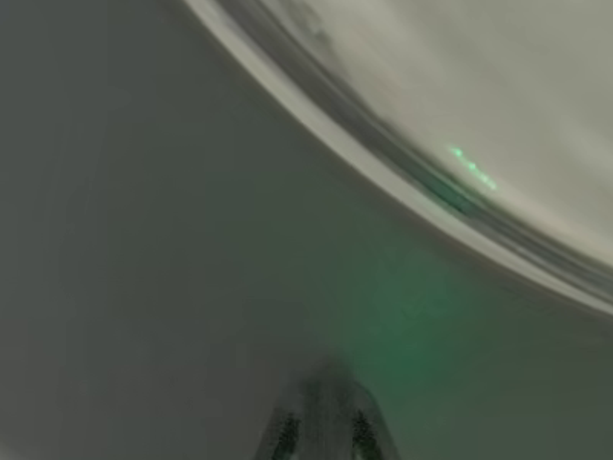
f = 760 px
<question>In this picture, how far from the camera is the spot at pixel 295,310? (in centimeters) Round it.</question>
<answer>10 cm.</answer>
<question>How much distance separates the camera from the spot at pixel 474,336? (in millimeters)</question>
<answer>106 mm.</answer>
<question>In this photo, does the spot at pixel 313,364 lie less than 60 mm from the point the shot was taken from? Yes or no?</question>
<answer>No.</answer>
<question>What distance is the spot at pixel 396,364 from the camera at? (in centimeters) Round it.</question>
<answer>11 cm.</answer>
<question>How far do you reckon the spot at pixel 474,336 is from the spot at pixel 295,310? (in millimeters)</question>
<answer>26 mm.</answer>
